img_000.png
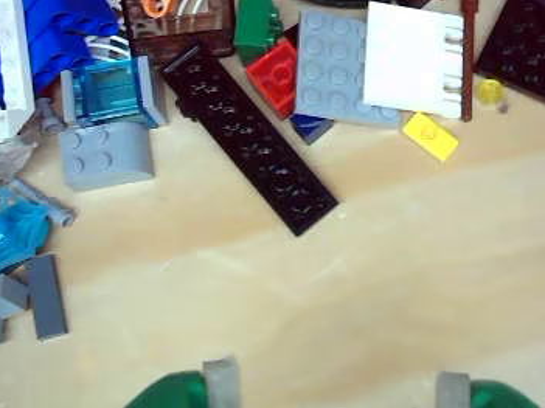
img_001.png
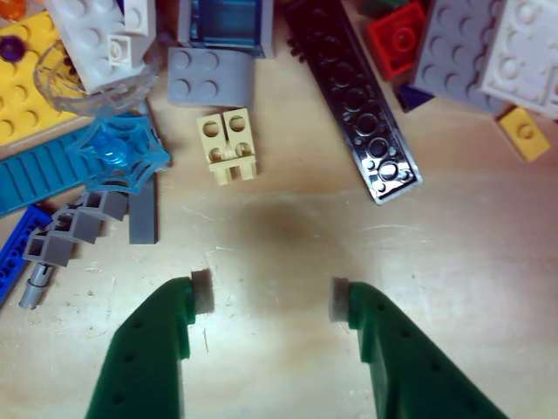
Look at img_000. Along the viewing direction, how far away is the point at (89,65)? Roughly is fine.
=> 0.21 m
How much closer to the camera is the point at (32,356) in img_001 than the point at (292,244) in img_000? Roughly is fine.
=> 0.06 m
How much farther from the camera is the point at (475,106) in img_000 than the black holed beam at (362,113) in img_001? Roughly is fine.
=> 0.07 m
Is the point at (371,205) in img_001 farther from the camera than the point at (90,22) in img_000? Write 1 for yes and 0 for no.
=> 0
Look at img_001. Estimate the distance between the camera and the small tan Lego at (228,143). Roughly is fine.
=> 0.13 m
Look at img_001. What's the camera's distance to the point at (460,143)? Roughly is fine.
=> 0.14 m
